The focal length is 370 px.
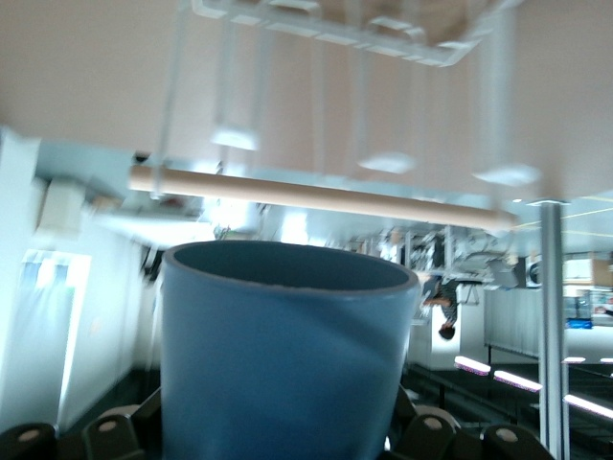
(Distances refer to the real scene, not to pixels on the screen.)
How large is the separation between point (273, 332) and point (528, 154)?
0.627 metres

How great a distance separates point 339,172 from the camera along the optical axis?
73.5 centimetres

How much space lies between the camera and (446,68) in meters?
0.362

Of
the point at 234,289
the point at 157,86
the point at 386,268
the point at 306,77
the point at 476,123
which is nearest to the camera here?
the point at 234,289

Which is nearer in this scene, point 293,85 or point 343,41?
point 343,41

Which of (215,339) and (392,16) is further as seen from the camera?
(392,16)

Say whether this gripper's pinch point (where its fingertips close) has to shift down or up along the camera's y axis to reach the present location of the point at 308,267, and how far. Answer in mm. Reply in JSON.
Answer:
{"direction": "up", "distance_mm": 49}

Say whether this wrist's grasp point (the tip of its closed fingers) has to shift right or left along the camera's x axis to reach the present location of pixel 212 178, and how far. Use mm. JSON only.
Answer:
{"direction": "left", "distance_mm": 43}

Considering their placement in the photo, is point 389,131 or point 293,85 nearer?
point 293,85

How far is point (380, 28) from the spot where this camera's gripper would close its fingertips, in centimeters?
27.8

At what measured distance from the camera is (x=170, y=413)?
9.7cm

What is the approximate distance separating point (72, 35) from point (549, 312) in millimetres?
1005

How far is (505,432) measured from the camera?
0.099 metres

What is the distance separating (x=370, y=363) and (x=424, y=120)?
17.68 inches

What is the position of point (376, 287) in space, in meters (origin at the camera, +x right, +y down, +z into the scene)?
(0.024, 0.019, 0.133)

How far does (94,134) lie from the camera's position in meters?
0.586

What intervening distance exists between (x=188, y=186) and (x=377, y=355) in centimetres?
14.9

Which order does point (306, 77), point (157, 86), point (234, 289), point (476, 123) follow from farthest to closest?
point (476, 123)
point (157, 86)
point (306, 77)
point (234, 289)

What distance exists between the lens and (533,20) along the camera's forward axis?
0.288 m

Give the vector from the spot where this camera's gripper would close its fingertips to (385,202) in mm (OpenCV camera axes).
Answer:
(57, -82, 64)

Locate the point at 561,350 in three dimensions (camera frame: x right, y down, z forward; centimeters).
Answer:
(58.0, 26.7, 84.5)

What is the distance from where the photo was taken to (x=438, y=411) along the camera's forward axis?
4.47 inches

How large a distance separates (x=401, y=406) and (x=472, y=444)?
0.022 m

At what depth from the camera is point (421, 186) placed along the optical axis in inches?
31.65

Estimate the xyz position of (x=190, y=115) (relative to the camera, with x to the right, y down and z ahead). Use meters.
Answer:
(-0.160, -0.159, 0.497)

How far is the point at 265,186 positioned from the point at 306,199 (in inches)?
0.99

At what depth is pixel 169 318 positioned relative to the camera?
95 mm
